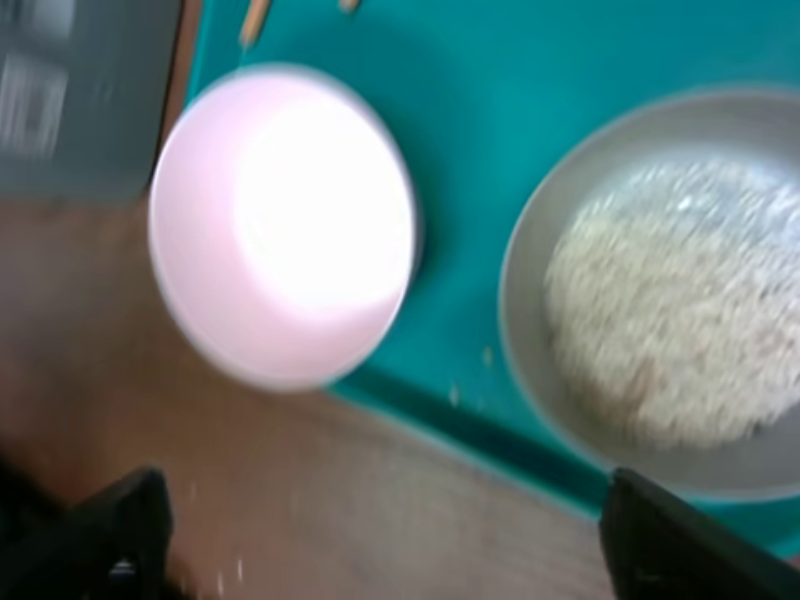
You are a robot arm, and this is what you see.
Input: Give the straight-line distance between the teal tray near (494, 77) and the tool tip. Measure in centimeters. Tell me briefly.
Output: I'd put it at 17.6 centimeters.
Input: is the gripper right of the bowl near (794, 134)
Reply YES or NO.
Output: NO
Input: How far ahead of your fingertips is the bowl near (794, 134), counting only the way the gripper faces (centimeters)? Tell me briefly.
Output: 8.8 centimeters along the approach axis.
